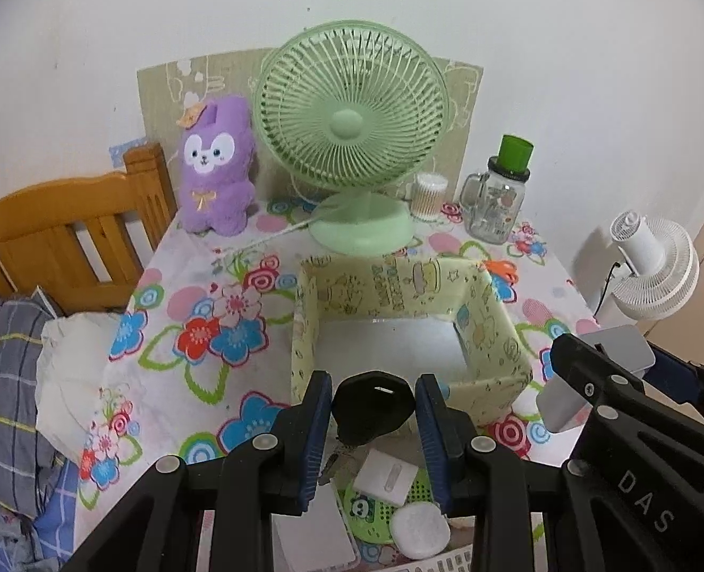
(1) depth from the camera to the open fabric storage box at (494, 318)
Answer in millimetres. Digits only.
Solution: 298
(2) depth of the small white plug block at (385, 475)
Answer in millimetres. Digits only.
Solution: 237
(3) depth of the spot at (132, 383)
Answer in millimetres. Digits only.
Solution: 309
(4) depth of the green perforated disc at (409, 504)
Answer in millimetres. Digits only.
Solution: 225
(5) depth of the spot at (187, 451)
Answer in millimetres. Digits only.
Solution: 265
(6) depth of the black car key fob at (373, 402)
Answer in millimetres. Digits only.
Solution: 106
